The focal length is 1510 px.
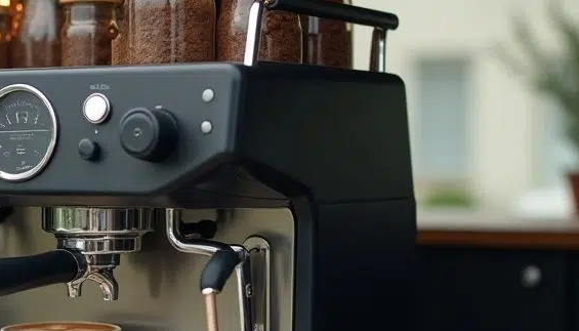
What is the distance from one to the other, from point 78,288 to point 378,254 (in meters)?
0.30

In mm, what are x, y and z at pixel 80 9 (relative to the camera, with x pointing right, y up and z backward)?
(-212, 158, -1533)

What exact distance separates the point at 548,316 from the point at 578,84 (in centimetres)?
153

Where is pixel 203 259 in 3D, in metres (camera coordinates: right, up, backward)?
(-0.09, -0.09, -1.51)

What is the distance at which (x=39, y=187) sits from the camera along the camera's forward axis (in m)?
1.38

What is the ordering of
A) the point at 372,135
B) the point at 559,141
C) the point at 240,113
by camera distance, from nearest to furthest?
1. the point at 240,113
2. the point at 372,135
3. the point at 559,141

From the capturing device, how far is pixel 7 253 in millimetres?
1616

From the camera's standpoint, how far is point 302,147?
138 cm

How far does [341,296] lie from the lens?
1.46 m

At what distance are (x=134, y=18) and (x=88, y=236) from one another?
8.4 inches

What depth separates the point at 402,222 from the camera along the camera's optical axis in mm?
1590

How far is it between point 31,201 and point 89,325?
168mm

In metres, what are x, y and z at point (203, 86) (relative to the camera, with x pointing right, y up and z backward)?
(-0.07, 0.07, -1.29)

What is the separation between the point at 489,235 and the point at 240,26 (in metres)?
2.05

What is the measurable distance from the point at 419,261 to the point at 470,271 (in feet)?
0.43

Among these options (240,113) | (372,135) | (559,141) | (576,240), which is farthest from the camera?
(559,141)

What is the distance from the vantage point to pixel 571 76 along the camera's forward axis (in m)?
4.99

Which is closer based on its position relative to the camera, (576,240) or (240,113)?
(240,113)

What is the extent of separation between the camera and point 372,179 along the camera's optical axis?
153 cm

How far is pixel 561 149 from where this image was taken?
10.2 m

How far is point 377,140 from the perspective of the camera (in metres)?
1.54

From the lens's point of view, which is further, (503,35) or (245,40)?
(503,35)
